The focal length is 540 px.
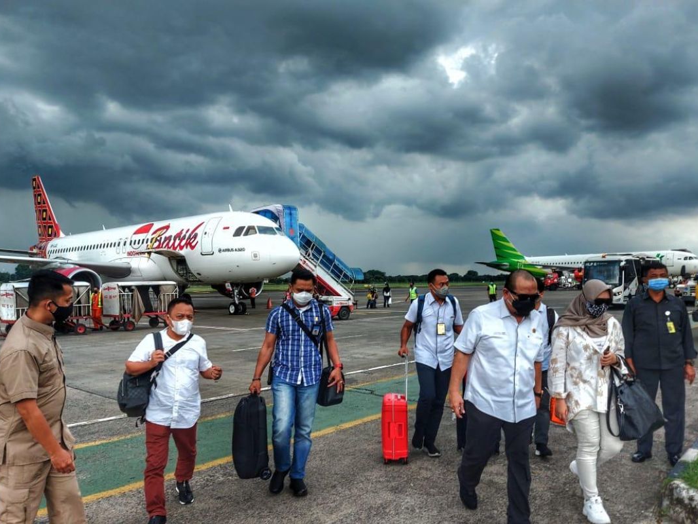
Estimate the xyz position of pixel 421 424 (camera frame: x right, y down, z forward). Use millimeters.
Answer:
(700, 1562, 5223)

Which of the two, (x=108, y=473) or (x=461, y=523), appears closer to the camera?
(x=461, y=523)

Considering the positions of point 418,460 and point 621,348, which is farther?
point 418,460

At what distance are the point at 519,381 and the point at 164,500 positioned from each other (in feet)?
8.58

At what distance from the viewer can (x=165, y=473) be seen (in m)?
4.88

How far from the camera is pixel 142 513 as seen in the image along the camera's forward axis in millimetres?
4070

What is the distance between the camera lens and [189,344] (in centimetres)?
410

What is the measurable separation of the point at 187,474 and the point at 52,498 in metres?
1.18

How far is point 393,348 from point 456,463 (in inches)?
299

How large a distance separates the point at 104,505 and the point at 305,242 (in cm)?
2205

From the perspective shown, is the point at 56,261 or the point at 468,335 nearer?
the point at 468,335

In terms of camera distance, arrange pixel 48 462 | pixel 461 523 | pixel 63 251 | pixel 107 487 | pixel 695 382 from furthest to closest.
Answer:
pixel 63 251
pixel 695 382
pixel 107 487
pixel 461 523
pixel 48 462

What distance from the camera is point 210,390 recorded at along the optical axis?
832cm

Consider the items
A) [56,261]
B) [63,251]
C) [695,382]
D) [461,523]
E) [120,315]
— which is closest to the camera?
[461,523]

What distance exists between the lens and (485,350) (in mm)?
3816

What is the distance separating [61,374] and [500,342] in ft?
9.15

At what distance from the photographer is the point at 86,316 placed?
17.3 meters

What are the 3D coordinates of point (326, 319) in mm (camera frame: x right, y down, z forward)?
(-196, 493, 4662)

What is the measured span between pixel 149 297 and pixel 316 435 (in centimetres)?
1436

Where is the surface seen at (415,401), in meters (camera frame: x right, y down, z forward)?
(0.92, 1.91, 7.45)

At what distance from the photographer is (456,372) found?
3916 mm

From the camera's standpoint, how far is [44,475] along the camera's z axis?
119 inches

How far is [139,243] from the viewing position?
81.9 feet
